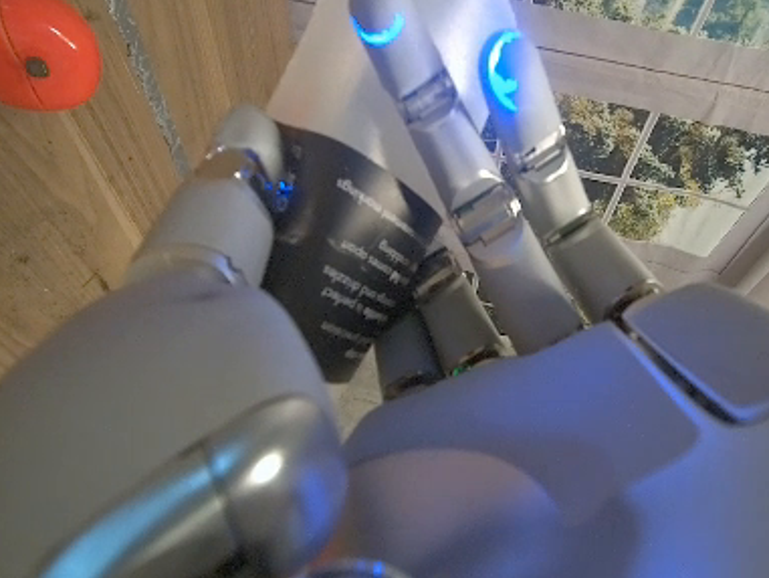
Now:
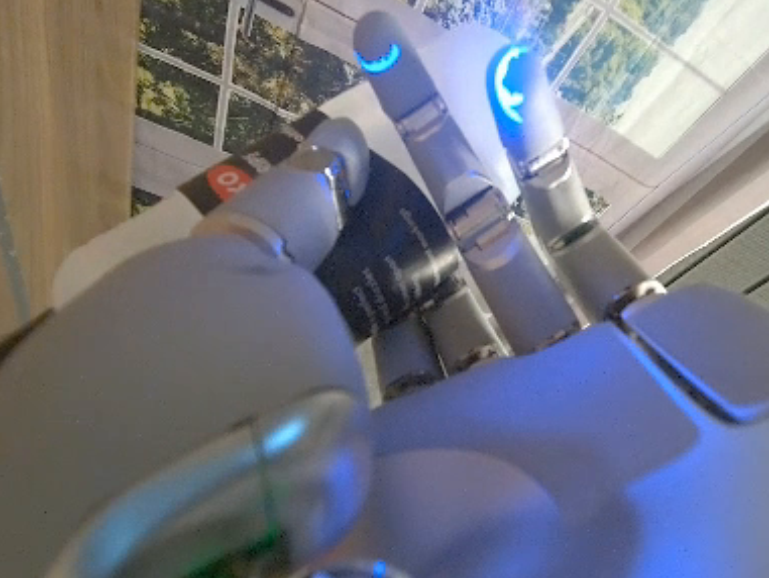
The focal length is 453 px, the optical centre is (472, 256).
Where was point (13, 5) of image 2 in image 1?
[211, 112]
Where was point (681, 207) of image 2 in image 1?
out of view
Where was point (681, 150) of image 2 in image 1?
out of view
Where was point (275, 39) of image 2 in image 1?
hidden
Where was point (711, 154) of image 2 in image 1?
out of view
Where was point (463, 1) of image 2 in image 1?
out of view
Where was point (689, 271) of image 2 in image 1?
out of view
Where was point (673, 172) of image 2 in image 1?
out of view
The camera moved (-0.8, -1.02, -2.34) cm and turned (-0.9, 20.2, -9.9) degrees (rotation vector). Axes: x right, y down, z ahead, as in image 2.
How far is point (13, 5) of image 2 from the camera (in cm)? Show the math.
Same point in image 1: (211, 112)
Lens distortion: small, but non-square pixels can throw off triangulation
Depth ≈ 35.7 cm
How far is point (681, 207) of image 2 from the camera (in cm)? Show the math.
Same point in image 1: out of view, so can't triangulate
Depth ≈ 73.3 cm
